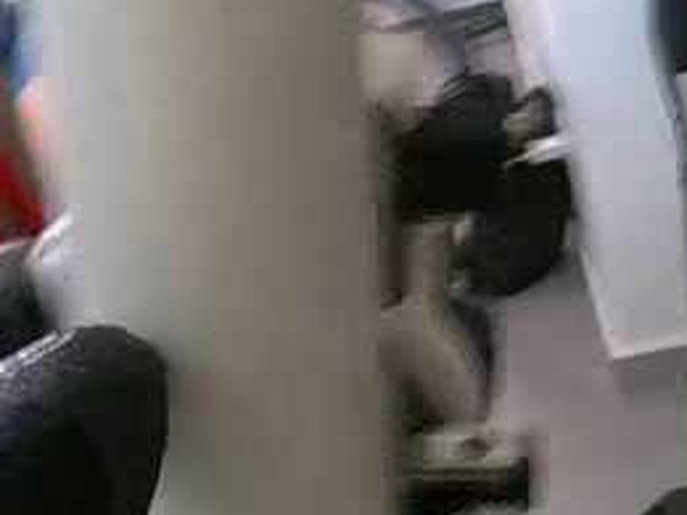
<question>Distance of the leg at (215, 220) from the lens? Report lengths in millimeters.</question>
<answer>about 97 millimeters</answer>
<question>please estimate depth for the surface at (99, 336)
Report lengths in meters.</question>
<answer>about 0.096 meters</answer>
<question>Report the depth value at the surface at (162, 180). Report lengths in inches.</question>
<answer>about 3.8 inches</answer>
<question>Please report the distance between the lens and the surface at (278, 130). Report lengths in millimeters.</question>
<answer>about 97 millimeters</answer>
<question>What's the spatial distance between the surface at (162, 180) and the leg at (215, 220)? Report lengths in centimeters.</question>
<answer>about 0.6 centimeters</answer>
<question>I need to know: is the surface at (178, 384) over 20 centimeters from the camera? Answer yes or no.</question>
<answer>no</answer>
